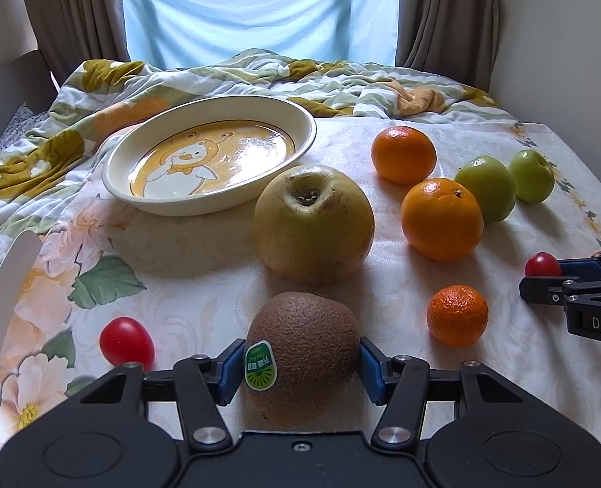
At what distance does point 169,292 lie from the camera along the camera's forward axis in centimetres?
18.2

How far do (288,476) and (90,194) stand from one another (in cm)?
31.1

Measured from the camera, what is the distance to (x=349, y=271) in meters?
0.17

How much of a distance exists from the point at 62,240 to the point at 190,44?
1.41 meters

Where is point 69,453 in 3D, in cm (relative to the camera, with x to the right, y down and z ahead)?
(-4.9, 4.2, 4.0)

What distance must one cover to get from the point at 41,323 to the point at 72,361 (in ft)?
0.17

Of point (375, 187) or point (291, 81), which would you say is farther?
point (291, 81)

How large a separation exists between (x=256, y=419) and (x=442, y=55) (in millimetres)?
1519

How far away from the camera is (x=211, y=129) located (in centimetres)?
31.7

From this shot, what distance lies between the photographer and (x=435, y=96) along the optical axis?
31.81 inches

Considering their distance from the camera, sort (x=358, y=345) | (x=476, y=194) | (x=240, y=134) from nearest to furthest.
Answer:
(x=358, y=345) → (x=476, y=194) → (x=240, y=134)

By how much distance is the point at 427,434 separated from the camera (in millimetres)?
119

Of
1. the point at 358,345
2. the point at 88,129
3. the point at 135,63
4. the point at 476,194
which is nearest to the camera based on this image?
the point at 358,345

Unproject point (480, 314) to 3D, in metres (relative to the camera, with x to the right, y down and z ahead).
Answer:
(0.093, 0.034, 0.139)

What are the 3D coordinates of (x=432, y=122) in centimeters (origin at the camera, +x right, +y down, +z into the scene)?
(35.8, -34.2, 76.1)

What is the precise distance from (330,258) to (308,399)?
7.3 cm

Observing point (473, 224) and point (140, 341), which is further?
point (473, 224)

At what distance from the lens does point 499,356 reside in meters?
0.14

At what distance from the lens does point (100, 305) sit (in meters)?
0.17

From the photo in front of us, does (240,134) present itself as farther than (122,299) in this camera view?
Yes

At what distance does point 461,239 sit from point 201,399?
0.17m

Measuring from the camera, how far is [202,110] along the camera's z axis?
316 millimetres

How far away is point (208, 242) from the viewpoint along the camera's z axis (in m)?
0.21
